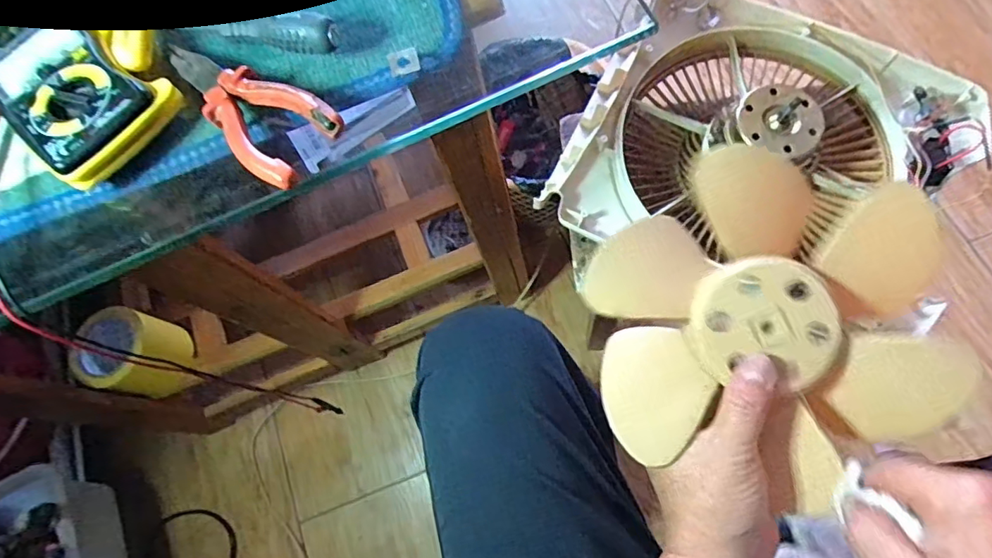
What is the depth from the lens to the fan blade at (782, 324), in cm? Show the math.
Edge pixels: (601, 369), (983, 369)
True size across the view ≈ 25.4 cm
Apparent size = 983 - 601 = 382 px
Focal length ≈ 540 px
Distance = focal length × true size / apparent size = 540 × 25.4 / 382 = 35.9 cm
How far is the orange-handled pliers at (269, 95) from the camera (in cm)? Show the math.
Edge pixels: (169, 46), (344, 128)
True size across the view ≈ 10.8 cm
Apparent size = √((344 - 169)² + (128 - 46)²) = 193 px
Distance = focal length × true size / apparent size = 540 × 10.8 / 193 = 30.2 cm
